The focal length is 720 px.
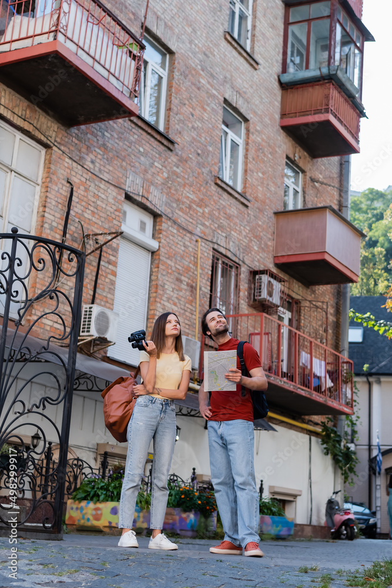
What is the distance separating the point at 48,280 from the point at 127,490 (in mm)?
5340

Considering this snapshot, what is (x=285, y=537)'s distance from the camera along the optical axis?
13711 mm

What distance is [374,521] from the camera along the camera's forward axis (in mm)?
29172

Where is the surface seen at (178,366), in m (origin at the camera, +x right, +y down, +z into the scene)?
(-0.14, 0.59, 5.89)

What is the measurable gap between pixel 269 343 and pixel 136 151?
511 cm

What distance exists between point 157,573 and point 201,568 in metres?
0.46

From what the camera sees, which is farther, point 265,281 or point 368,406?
point 368,406

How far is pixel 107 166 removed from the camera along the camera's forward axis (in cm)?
1178

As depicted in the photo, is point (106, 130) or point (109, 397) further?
point (106, 130)

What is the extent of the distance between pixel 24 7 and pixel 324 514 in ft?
44.8

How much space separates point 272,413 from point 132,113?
800 centimetres

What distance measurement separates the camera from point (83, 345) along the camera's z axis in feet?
35.3

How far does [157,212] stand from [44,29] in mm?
4055

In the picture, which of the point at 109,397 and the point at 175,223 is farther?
the point at 175,223

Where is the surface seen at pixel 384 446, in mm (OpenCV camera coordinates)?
(9179, 7421, 35000)

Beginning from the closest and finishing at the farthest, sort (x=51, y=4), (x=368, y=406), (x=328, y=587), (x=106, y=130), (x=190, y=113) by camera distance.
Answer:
1. (x=328, y=587)
2. (x=51, y=4)
3. (x=106, y=130)
4. (x=190, y=113)
5. (x=368, y=406)

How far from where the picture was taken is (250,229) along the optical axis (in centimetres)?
1590

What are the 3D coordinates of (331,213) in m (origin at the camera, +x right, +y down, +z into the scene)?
(3.13, -1.86, 16.67)

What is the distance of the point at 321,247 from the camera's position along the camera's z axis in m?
16.4

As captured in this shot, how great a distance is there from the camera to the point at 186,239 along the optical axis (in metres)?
13.6

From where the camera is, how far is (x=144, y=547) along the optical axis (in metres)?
5.89

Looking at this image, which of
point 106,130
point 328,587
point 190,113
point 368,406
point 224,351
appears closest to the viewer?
point 328,587

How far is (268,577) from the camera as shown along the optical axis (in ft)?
14.0
